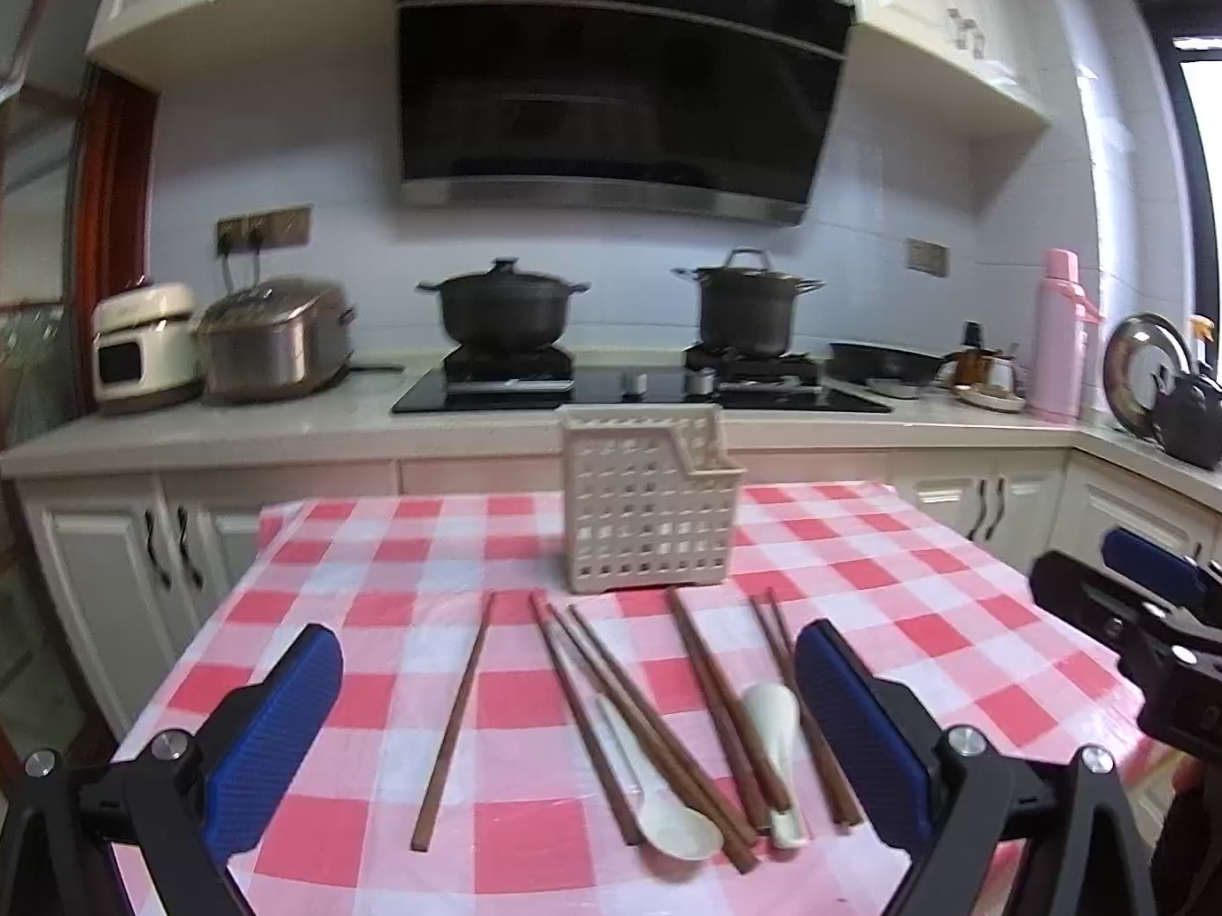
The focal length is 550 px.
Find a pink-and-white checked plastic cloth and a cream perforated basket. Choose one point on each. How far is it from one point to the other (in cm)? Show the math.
Pink-and-white checked plastic cloth: at (529, 889), depth ~ 19.9 cm
Cream perforated basket: at (648, 477), depth ~ 43.5 cm
Difference in the image plane ~ 20.5 cm
Depth difference = 43.5 - 19.9 = 23.6 cm
Distance = sqrt(difference in the image plane**2 + depth difference**2) = sqrt(20.5**2 + 23.6**2) = 31.3 cm
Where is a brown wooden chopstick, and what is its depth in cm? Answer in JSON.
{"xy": [421, 837], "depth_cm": 22.0}
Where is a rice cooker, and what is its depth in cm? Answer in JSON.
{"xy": [145, 349], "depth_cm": 77.0}
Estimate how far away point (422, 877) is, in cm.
20.1
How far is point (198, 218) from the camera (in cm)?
101.8
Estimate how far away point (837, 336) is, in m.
1.318
